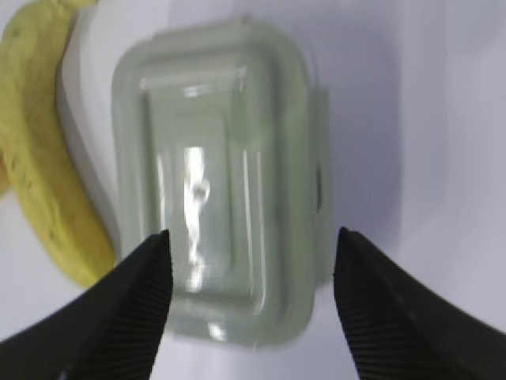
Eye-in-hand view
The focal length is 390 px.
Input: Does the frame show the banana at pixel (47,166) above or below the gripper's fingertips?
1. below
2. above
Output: 2
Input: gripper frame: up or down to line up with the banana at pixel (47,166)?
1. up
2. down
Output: 2
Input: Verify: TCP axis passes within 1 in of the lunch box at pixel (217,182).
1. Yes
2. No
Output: 1
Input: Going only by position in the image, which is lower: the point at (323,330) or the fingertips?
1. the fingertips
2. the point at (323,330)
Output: 2
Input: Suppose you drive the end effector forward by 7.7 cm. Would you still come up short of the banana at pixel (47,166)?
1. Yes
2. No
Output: 1
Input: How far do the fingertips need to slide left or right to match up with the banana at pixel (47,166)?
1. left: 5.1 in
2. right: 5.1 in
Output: 1
